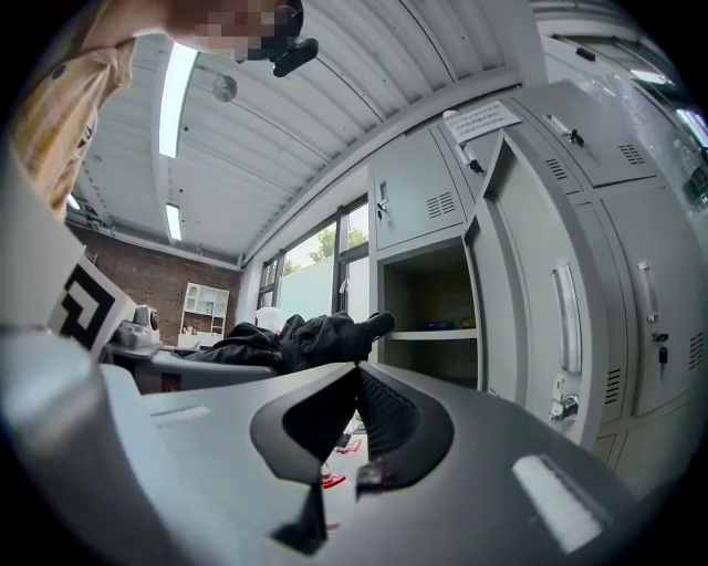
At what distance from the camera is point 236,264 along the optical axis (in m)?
3.548

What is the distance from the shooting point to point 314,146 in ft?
4.437

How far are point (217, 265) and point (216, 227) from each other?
1.279 meters

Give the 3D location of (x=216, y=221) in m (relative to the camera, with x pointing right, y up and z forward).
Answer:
(-2.408, 1.035, 2.299)

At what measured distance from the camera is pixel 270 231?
243.8 cm

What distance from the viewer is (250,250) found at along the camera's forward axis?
3.187m

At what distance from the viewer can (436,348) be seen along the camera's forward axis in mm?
653

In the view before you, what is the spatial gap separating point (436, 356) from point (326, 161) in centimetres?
194.9

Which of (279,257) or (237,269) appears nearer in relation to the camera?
(279,257)

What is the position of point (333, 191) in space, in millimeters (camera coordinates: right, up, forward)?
(-234, 940, 1617)

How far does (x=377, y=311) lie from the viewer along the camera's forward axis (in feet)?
1.450

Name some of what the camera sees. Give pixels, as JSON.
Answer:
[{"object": "umbrella", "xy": [298, 337]}]

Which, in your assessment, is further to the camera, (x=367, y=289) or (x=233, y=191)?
(x=233, y=191)

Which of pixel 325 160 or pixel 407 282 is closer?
pixel 407 282

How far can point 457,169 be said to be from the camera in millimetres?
346

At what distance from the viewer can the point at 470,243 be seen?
0.304 metres

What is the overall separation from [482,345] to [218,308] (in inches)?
177.30

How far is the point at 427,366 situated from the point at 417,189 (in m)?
0.691
